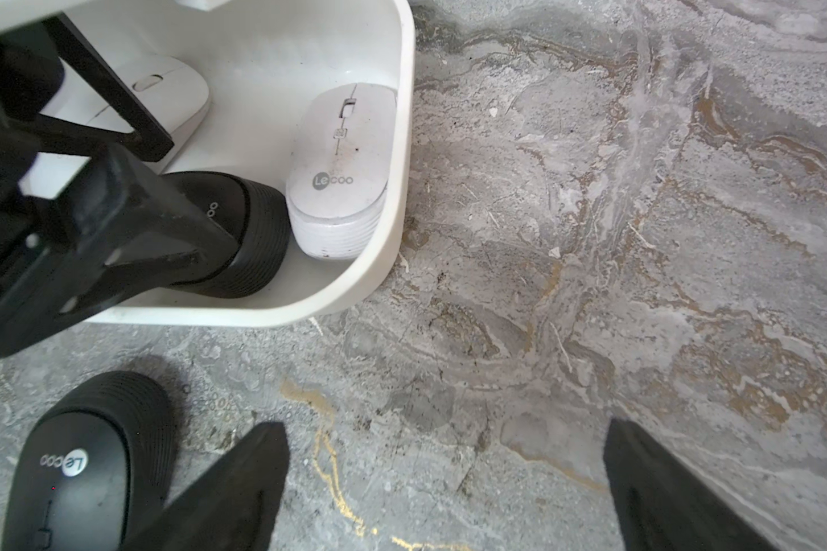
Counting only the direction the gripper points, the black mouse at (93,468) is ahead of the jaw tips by 3.7 centimeters.
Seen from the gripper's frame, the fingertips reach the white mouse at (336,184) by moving 5.7 centimeters to the left, 2.0 centimeters up and 11.2 centimeters forward.
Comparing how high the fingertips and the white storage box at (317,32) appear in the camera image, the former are lower.
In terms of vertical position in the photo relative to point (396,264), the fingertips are further down.
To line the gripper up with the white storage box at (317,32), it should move 7.9 centimeters to the left and 8.1 centimeters up.
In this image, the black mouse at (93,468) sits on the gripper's left.
